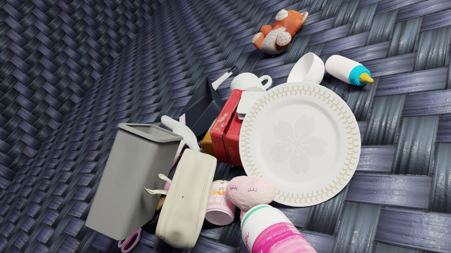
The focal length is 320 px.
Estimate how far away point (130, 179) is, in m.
0.676
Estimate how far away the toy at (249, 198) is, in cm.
64.2
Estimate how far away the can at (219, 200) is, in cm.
70.7
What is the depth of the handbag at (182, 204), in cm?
72.5
